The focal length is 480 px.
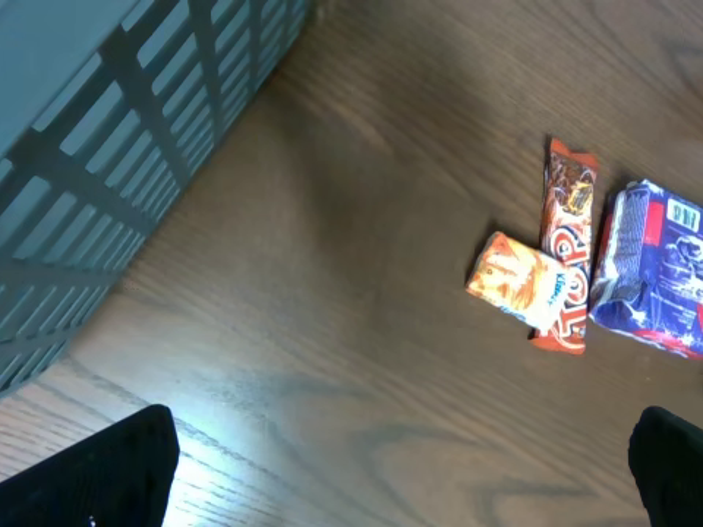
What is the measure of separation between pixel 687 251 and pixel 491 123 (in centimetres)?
19.3

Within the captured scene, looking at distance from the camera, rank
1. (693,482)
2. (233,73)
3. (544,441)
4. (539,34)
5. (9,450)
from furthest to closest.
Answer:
(539,34)
(544,441)
(9,450)
(233,73)
(693,482)

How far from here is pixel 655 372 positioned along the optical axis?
0.406 meters

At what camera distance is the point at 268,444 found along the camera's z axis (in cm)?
35.3

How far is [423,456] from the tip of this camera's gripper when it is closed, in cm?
30.2

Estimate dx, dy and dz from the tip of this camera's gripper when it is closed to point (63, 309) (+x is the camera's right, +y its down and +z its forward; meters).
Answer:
(-0.160, -0.010, 0.171)

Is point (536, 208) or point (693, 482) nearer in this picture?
point (693, 482)

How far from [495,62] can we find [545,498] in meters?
0.379

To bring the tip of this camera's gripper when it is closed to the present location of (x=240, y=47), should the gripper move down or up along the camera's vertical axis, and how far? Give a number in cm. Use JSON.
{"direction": "up", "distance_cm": 14.6}

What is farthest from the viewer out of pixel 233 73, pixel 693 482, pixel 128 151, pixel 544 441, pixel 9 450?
pixel 544 441

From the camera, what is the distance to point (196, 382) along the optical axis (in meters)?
0.350

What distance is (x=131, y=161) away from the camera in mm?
217

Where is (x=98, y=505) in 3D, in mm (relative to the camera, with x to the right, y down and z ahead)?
(-40, 39, 80)

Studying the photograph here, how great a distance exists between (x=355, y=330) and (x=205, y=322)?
0.357ft

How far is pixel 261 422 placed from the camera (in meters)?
0.354

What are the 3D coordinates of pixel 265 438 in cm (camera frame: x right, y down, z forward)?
(-6.1, 12.7, 35.3)

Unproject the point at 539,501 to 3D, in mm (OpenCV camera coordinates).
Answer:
(156, 198, 378)

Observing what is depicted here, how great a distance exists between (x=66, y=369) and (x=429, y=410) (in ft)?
0.850

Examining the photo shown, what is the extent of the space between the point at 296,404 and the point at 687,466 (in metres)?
0.311

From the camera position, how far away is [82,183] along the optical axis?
0.187 metres

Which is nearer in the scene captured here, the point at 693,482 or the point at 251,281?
the point at 693,482

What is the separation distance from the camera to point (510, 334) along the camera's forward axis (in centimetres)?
38.9

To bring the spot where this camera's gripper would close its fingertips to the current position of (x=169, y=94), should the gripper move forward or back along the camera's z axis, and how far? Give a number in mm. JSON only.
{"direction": "forward", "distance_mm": 110}

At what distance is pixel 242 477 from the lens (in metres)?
0.348

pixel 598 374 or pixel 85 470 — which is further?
pixel 598 374

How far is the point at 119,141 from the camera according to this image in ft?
0.633

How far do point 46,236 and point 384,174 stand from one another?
0.820 ft
